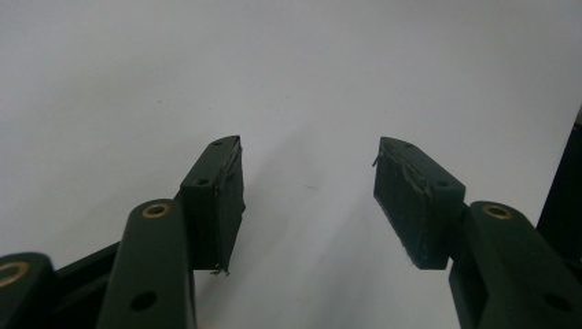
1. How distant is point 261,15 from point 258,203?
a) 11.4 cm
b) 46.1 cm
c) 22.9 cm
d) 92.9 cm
a) 11.4 cm
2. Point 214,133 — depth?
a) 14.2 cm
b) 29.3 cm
a) 14.2 cm
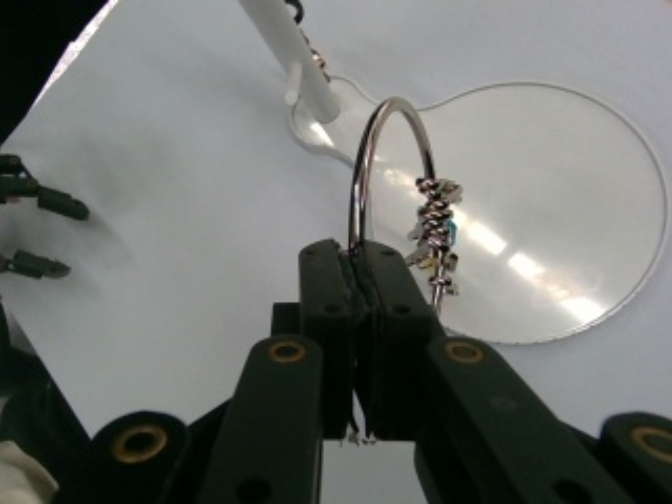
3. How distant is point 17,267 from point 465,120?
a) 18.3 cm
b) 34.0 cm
b) 34.0 cm
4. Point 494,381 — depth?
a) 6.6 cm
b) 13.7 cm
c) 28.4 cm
a) 6.6 cm
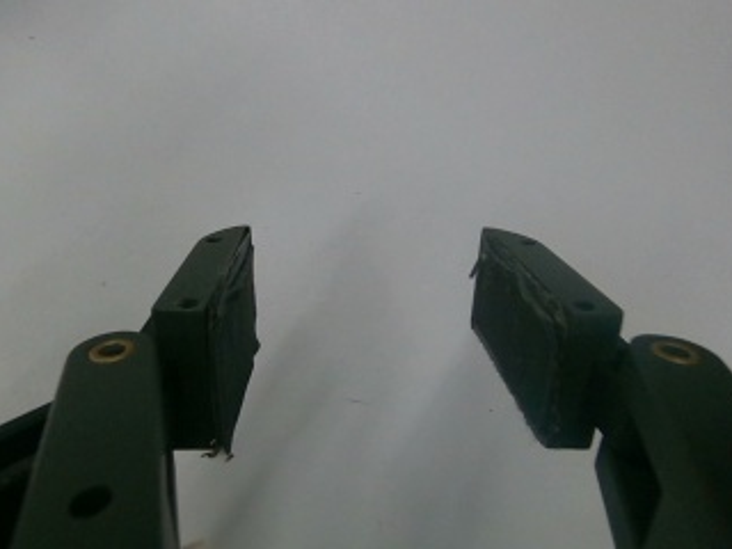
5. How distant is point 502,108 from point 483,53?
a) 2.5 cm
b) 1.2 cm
a) 2.5 cm
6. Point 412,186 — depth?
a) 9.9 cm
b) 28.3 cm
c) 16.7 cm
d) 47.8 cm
c) 16.7 cm
